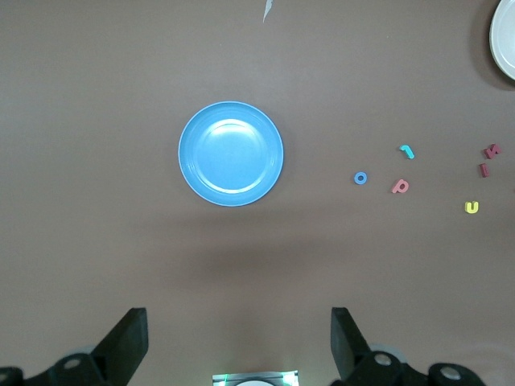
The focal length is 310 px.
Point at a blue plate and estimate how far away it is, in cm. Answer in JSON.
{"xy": [231, 150], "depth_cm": 60.4}
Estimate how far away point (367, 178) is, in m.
0.624
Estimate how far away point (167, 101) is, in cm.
59.0
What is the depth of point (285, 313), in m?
0.675
